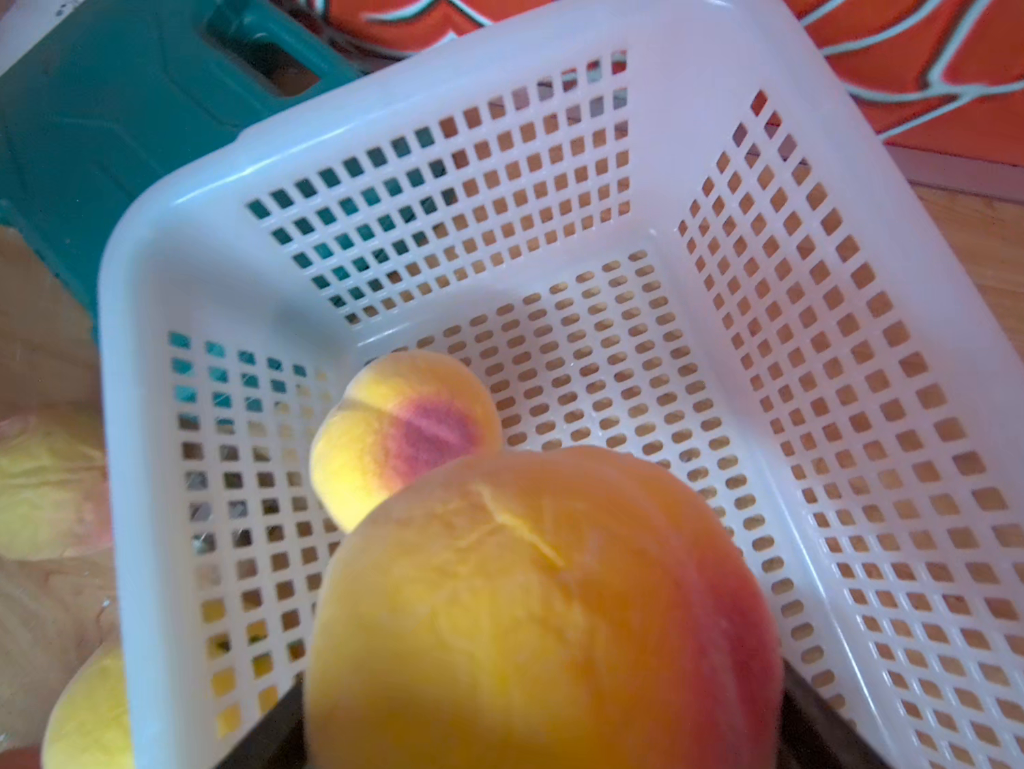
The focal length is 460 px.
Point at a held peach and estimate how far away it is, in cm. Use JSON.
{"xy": [538, 624], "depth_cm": 6.5}
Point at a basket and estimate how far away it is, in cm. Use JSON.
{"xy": [141, 283], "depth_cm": 17.6}
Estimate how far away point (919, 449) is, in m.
0.174
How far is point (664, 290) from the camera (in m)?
0.279
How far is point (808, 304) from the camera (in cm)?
19.3
